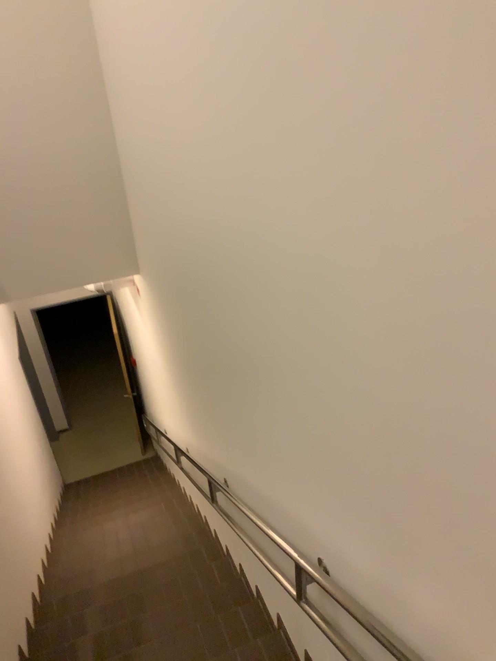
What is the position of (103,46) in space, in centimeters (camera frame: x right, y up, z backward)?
(-75, 145, -289)

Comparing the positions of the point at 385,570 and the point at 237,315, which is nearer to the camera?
the point at 385,570

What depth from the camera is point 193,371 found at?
2.86 m

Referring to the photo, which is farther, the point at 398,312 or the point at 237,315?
the point at 237,315

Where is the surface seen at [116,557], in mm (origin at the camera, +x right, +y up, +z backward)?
(-903, -1621, -3805)

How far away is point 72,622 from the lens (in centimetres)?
304

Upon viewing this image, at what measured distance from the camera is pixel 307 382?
1378mm

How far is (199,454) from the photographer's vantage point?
11.2 ft

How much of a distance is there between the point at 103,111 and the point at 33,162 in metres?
0.53

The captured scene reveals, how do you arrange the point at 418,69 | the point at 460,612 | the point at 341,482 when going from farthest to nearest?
the point at 341,482 → the point at 460,612 → the point at 418,69

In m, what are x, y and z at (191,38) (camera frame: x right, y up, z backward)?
(-0.16, 0.81, -1.56)

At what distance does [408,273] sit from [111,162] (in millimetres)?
3087

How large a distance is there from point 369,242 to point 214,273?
111cm

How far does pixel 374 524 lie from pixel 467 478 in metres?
0.44

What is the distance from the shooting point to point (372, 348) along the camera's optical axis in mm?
1017

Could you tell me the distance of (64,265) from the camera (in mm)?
3775

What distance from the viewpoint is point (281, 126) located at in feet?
3.74

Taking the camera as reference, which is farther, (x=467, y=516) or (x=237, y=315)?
(x=237, y=315)

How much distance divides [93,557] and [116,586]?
0.62m

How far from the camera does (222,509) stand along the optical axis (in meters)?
3.02

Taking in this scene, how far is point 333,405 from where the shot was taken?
126cm

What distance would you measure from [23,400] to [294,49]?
458 cm

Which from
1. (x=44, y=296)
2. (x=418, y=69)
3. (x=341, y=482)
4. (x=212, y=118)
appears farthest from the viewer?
(x=44, y=296)
